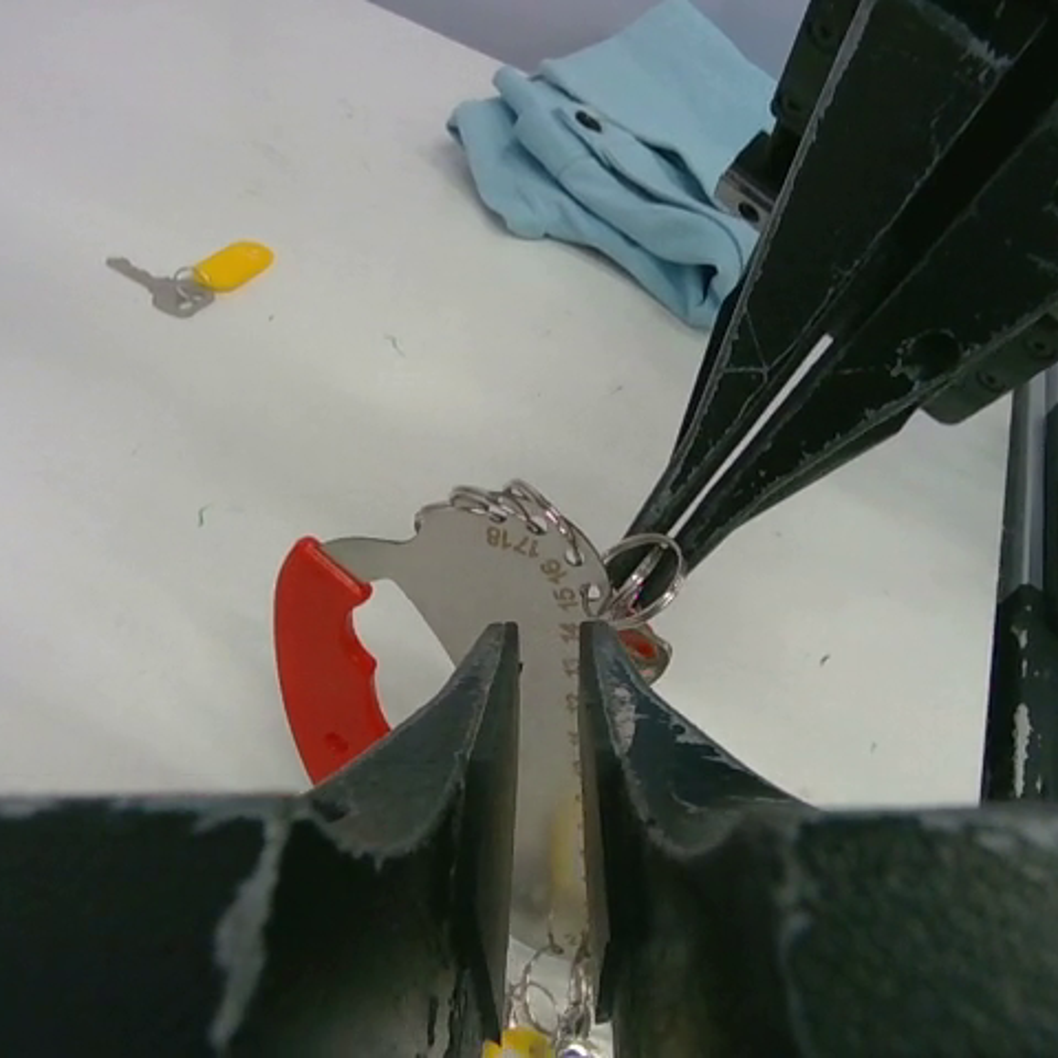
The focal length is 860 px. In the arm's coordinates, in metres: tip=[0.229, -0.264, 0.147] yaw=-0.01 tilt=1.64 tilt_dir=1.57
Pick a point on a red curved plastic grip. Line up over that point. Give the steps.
Red curved plastic grip: pixel (318, 660)
Where the gripper would land: (448, 916)
Offset right in the image ≈ -0.042 m
Offset up in the image ≈ 0.024 m
Image right, in the arm's axes = (cos(yaw), sin(yaw)) = (cos(-0.01), sin(-0.01)) = (1.000, -0.010)
Image up, in the arm's axes = (-sin(yaw), cos(yaw)) = (0.010, 1.000)
Move = offset right × image right + offset up × image up = -0.042 × (1.000, -0.010) + 0.024 × (0.010, 1.000) = (-0.042, 0.024) m
Goal = tip + move = (0.229, -0.264) + (-0.042, 0.024) = (0.187, -0.240) m
Distance to move = √((-0.042)² + 0.024²) = 0.048 m
Already lined up (within 0.02 m)? 0.048 ≥ 0.02, so no
